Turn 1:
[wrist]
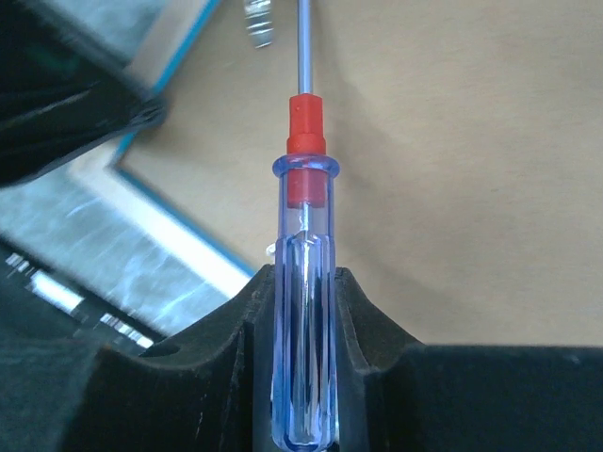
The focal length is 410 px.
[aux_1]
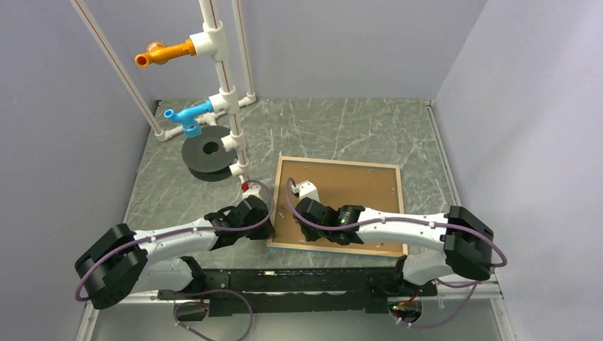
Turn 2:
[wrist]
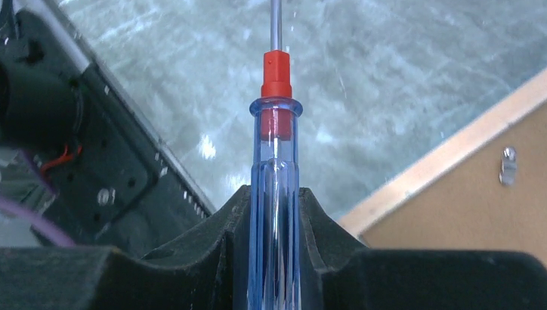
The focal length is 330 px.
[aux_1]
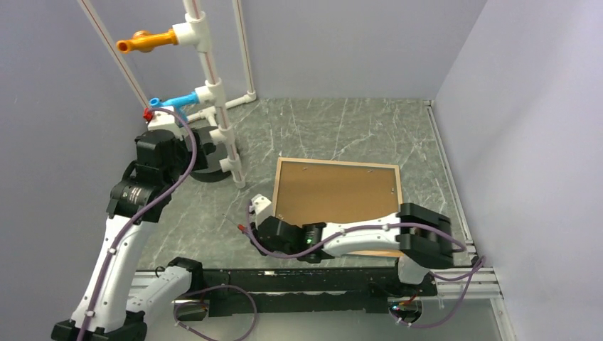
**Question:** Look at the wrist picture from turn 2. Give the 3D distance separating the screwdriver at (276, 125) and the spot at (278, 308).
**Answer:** 7.2 centimeters

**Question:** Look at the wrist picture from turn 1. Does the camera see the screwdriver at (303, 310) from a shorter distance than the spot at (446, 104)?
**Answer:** yes

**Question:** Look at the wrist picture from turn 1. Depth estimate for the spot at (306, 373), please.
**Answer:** 12.0 centimeters

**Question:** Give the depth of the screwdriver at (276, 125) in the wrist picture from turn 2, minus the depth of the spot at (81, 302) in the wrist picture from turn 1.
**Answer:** -9.5 centimeters

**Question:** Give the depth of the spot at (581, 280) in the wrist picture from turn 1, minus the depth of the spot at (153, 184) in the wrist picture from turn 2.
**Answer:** -6.0 centimeters

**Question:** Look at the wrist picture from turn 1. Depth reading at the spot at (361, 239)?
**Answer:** 20.4 centimeters

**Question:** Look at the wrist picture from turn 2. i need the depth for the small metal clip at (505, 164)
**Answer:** 18.6 centimeters

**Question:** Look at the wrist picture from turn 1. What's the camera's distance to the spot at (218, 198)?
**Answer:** 21.0 centimeters

